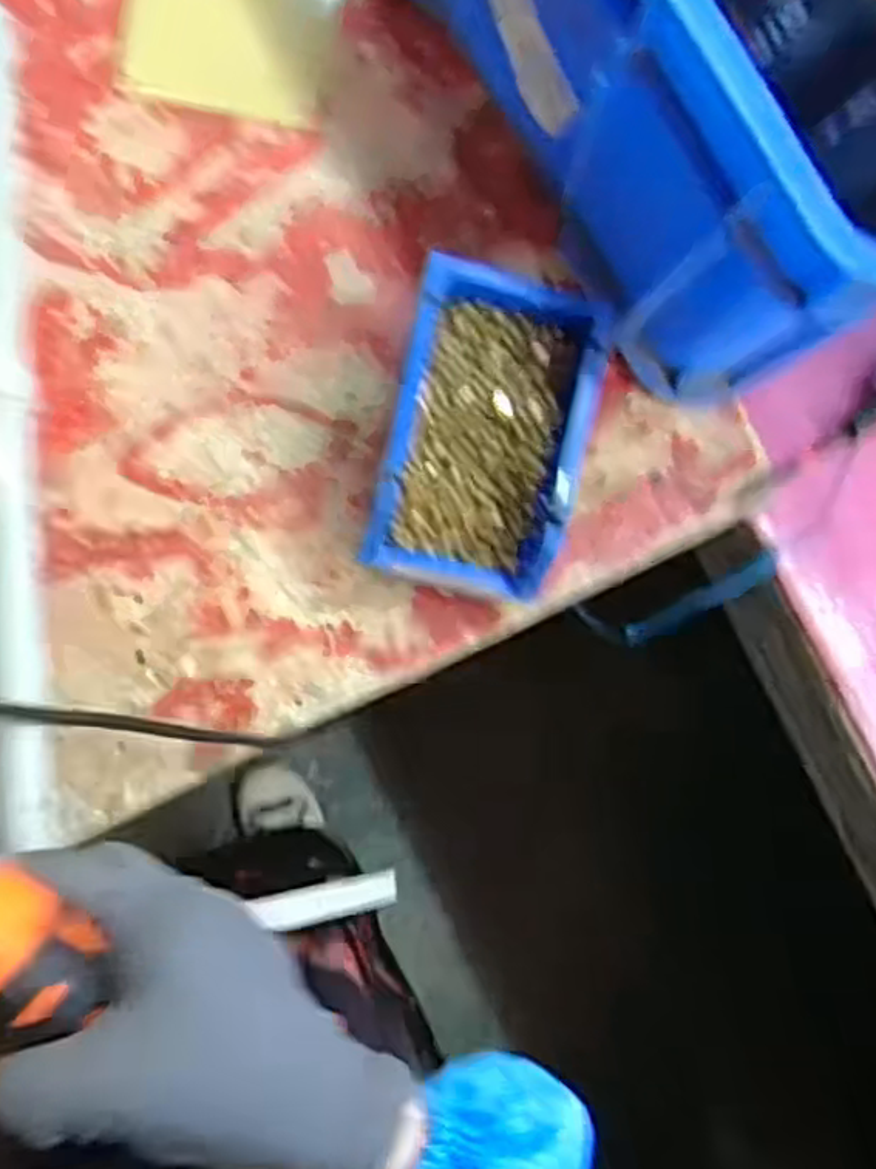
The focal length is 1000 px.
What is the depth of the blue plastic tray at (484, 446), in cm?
54.0
